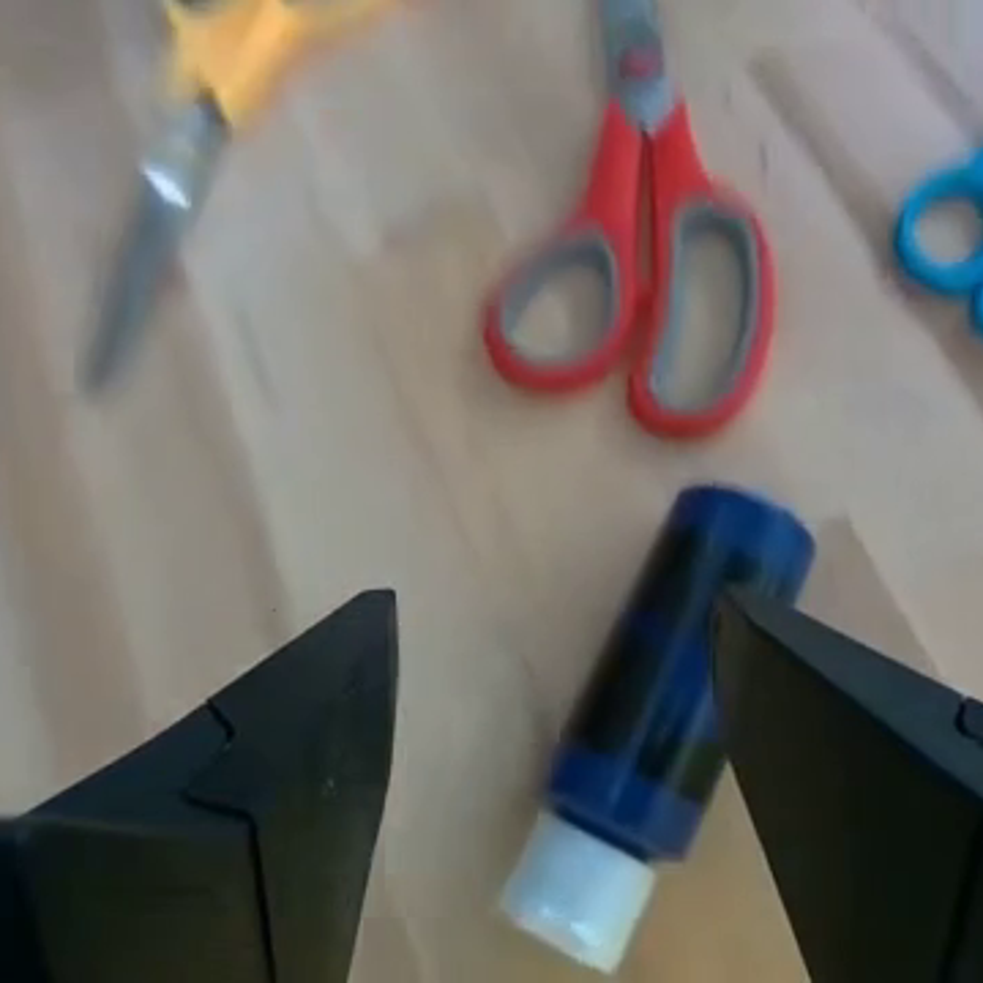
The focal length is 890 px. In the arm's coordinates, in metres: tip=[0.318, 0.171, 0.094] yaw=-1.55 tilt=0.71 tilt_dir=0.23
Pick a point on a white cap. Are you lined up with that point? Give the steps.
White cap: at (580, 891)
Spot straight below the gripper: (606, 699)
Gap right in the picture ≈ -0.006 m
Gap up in the picture ≈ -0.036 m
Picture right, in the arm's axes = (cos(yaw), sin(yaw)) = (cos(-1.55), sin(-1.55)) = (0.021, -1.000)
Picture up, in the arm's axes = (-sin(yaw), cos(yaw)) = (1.000, 0.021)
Move = gap right × picture right + gap up × picture up = -0.006 × (0.021, -1.000) + (-0.036) × (1.000, 0.021) = (-0.036, 0.005) m
Target = tip + move = (0.318, 0.171) + (-0.036, 0.005) = (0.282, 0.176) m
Length of the move = √((-0.036)² + 0.005²) = 0.036 m
Lined up (within 0.02 m)? 0.036 ≥ 0.02, so no
